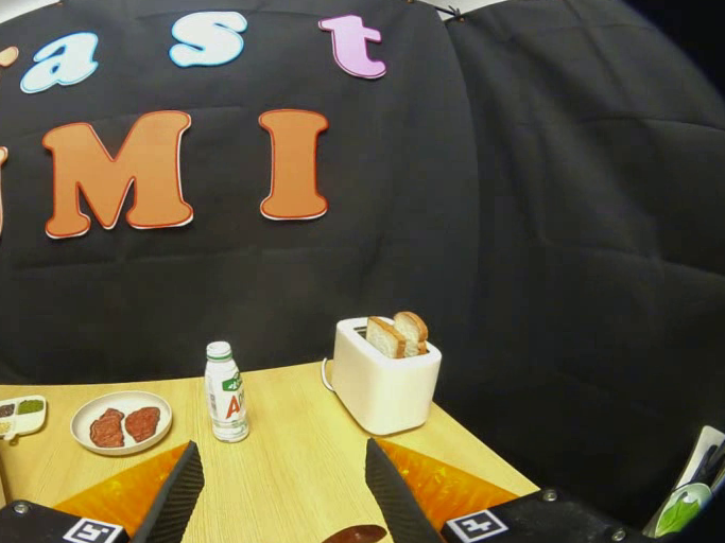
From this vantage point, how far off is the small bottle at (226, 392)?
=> 0.440 meters.
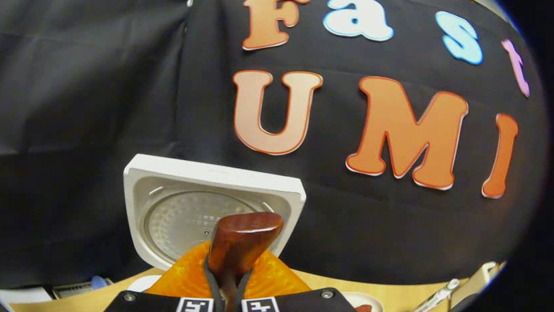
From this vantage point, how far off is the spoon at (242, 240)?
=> 0.088 meters.
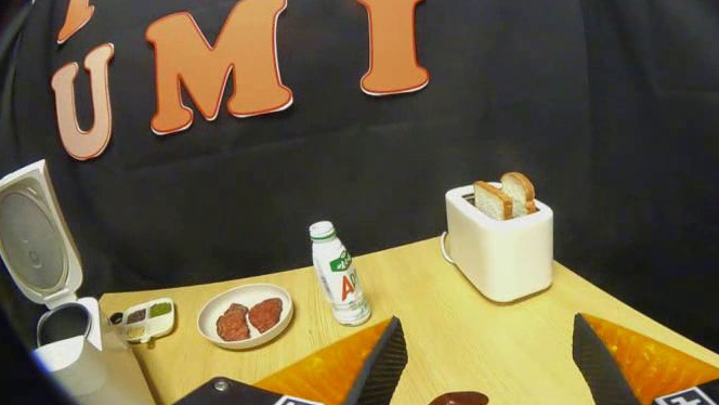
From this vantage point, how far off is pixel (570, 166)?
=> 0.874 meters.
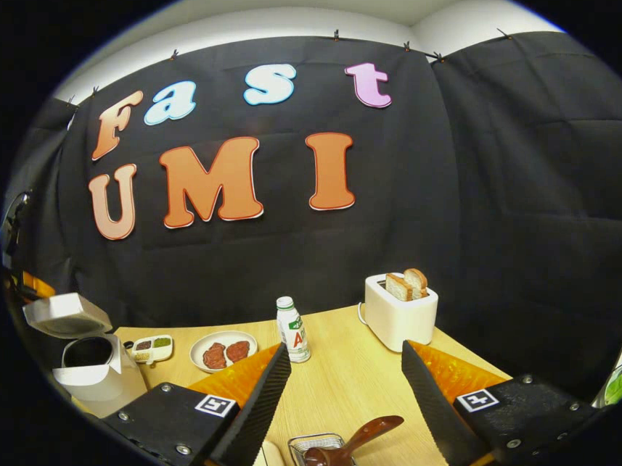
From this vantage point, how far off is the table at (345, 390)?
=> 0.367 meters.
